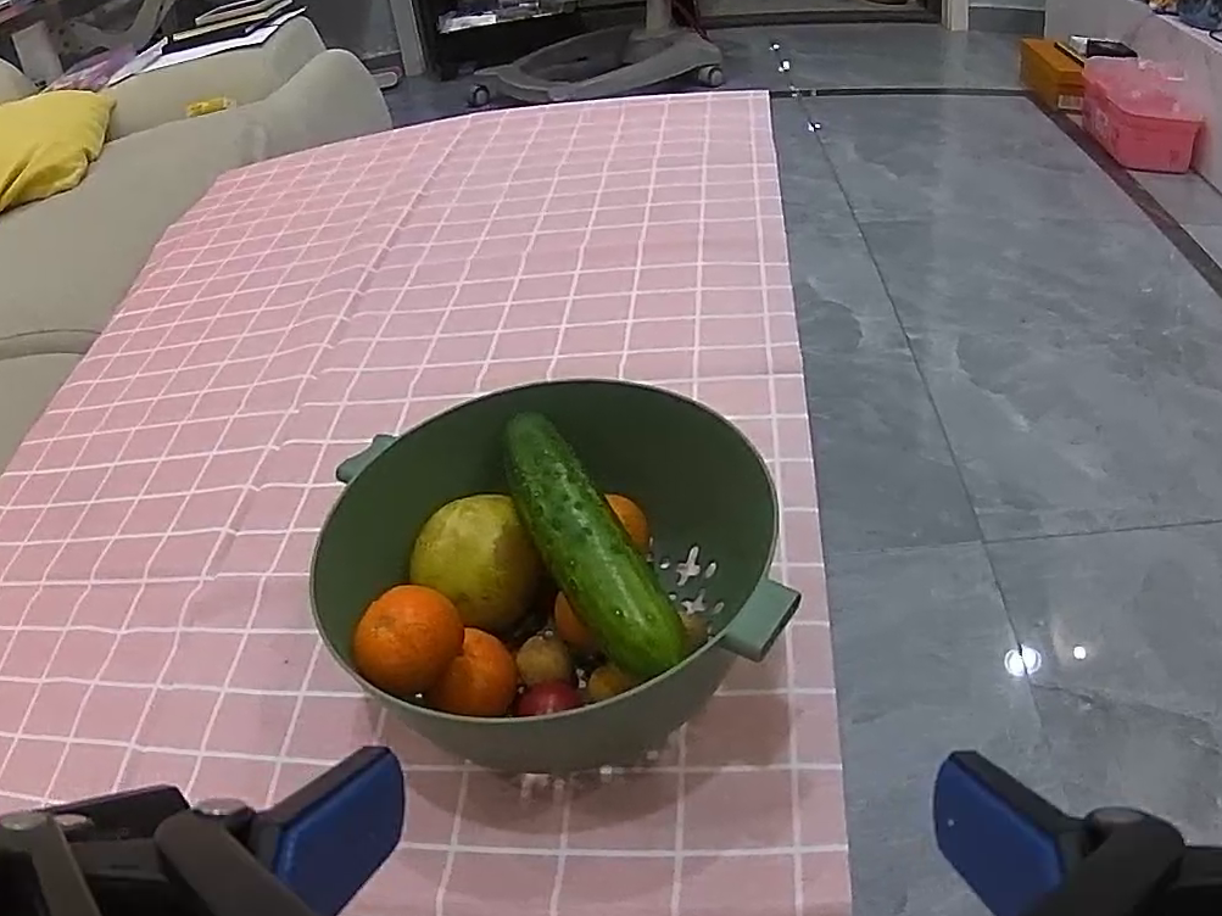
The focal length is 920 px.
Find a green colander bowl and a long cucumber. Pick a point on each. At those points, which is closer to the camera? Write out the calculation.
Green colander bowl: at (654, 446), depth ≈ 44.2 cm
Long cucumber: at (586, 545), depth ≈ 36.9 cm
Depths: 36.9 < 44.2
Closer: long cucumber
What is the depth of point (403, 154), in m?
0.94
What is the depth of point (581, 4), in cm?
242.0
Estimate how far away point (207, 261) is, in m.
0.81
